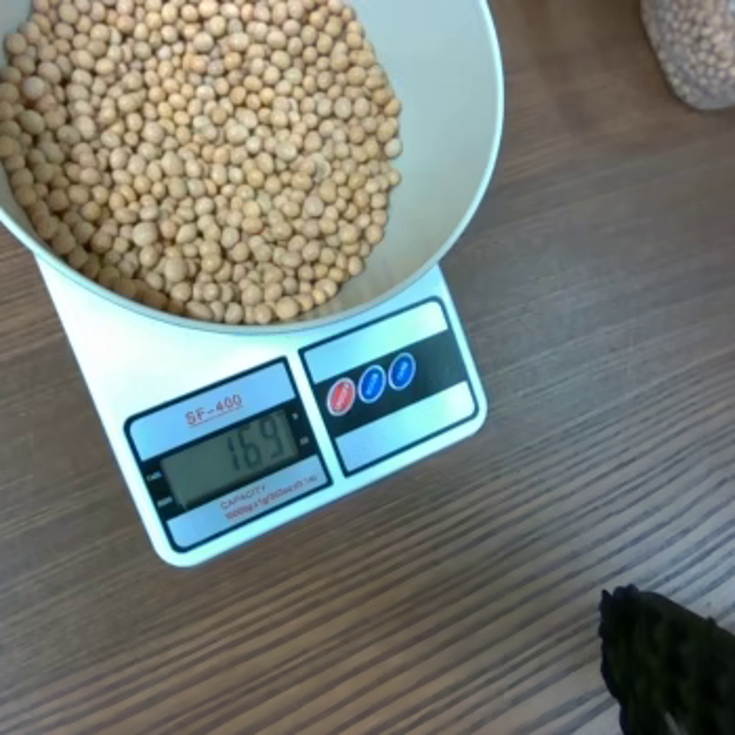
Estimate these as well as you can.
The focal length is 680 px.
[request] For this frame, decide whether the end effector is aligned with the white scale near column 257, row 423 to within 3 cm.
A) Yes B) No
[reply] B
[request] Is the bowl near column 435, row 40 positioned less than 10 cm from the arm's fingertips?
A) No B) Yes
[reply] A
